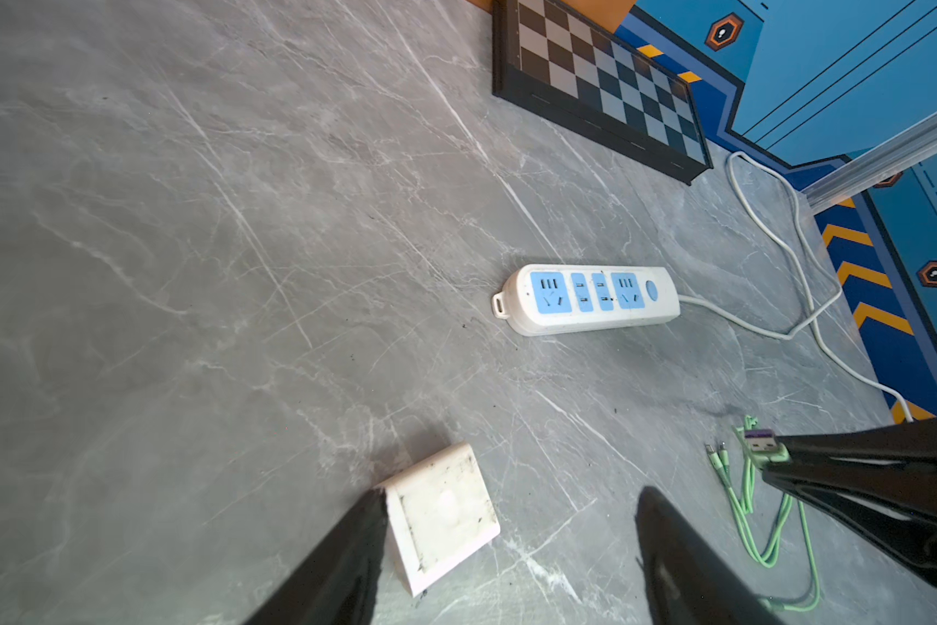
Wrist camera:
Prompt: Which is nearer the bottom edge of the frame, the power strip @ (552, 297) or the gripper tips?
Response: the gripper tips

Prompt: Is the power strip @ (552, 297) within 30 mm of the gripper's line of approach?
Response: no

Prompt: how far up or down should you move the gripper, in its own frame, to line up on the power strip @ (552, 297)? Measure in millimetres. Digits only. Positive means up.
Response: -45

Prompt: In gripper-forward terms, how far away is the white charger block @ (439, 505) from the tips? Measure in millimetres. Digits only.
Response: 73

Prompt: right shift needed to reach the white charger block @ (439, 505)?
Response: no

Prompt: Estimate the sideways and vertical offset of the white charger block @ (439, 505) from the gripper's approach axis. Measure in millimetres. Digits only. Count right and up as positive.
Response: (-42, -101)

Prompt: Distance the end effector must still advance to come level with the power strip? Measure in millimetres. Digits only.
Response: 204

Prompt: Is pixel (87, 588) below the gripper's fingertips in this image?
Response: yes

